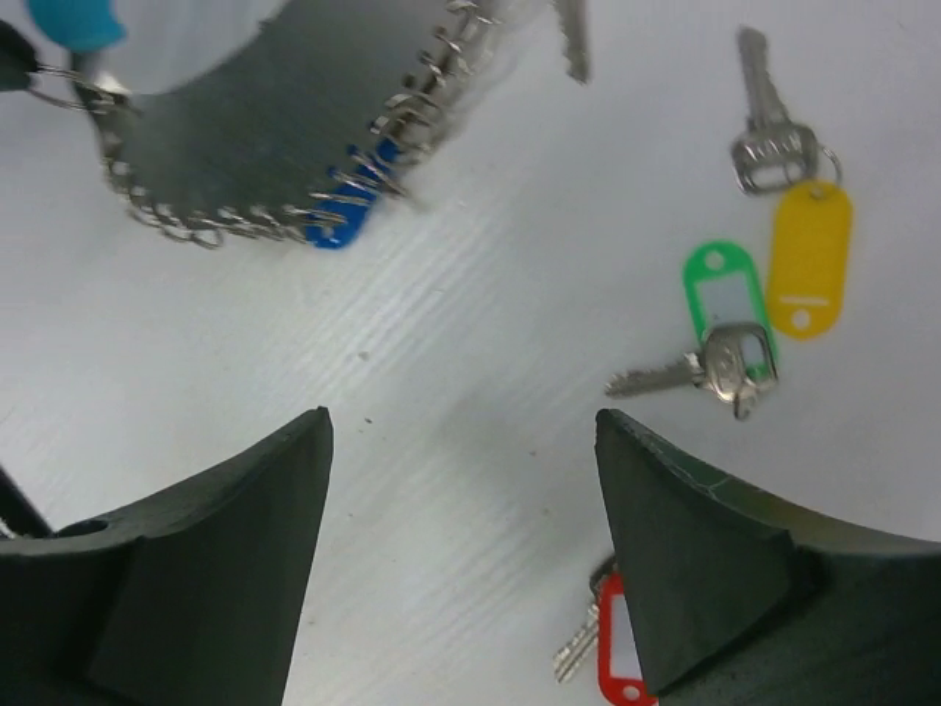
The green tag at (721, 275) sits 183 mm from the camera.
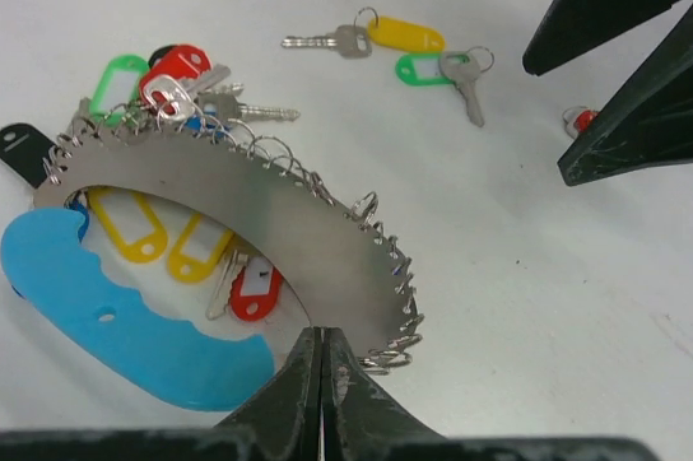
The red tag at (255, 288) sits 219 mm from the camera.
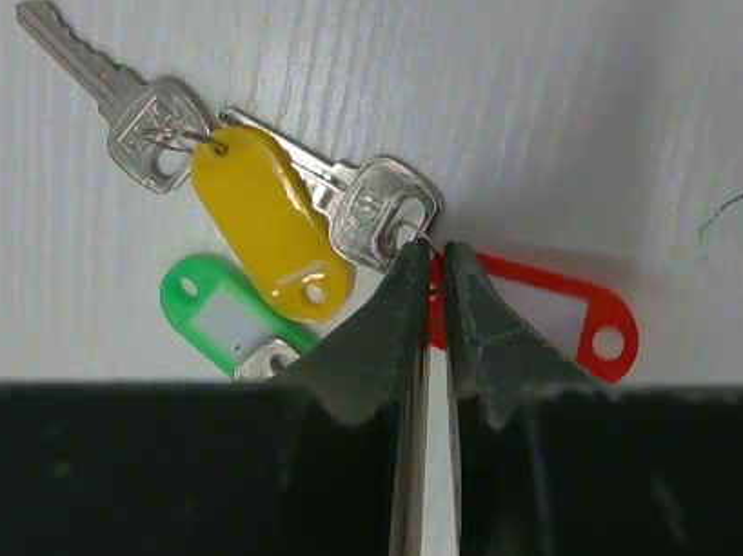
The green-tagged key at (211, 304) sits 165 mm from the camera.
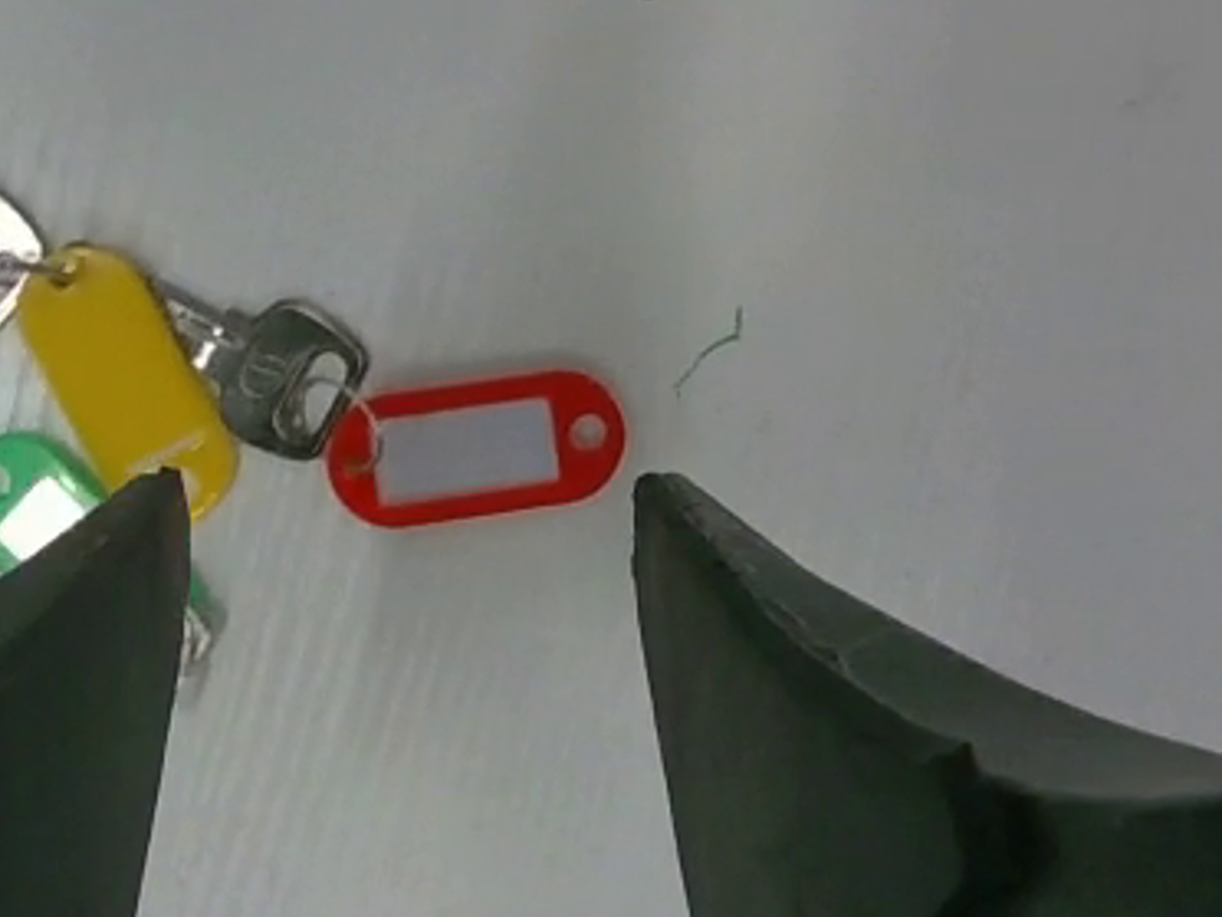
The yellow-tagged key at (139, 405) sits 209 mm from the camera.
